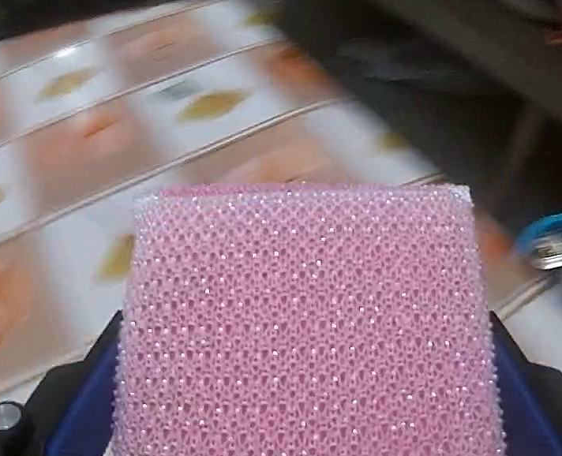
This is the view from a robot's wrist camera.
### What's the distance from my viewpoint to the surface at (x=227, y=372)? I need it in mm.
86 millimeters.

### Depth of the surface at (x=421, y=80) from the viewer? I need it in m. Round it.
1.09 meters.

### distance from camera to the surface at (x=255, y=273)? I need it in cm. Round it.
10 centimeters.

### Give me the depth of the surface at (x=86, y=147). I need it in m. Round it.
0.32 meters.

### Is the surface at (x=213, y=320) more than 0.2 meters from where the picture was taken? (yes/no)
No.

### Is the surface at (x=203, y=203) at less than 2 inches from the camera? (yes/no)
No.

